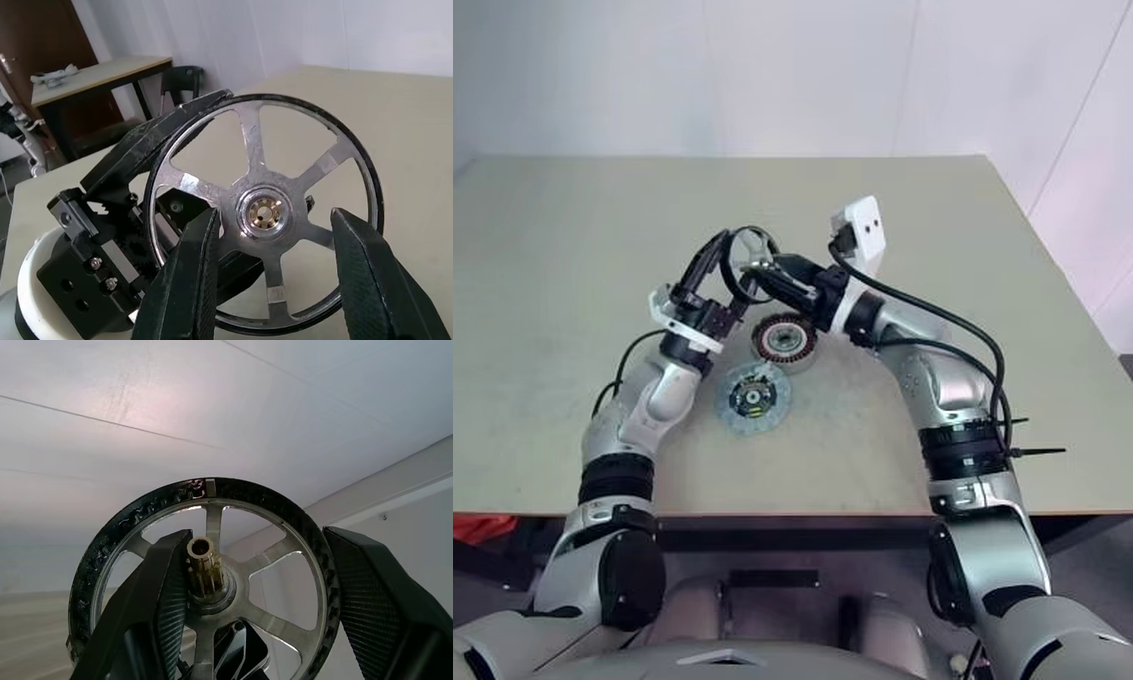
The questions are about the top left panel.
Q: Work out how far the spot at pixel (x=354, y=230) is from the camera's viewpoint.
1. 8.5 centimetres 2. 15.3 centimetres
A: 1.
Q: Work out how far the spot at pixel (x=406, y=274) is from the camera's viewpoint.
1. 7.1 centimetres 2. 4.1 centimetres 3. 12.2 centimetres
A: 1.
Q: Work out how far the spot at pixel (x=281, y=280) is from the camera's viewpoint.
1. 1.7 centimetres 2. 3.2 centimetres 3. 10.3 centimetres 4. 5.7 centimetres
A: 3.
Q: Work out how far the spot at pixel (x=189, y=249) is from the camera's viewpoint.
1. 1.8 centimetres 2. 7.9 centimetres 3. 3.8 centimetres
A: 2.
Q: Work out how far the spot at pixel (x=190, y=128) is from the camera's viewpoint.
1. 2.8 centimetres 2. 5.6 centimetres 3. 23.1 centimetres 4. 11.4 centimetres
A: 4.
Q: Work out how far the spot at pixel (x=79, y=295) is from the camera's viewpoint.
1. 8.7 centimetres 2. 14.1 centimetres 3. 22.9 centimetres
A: 2.
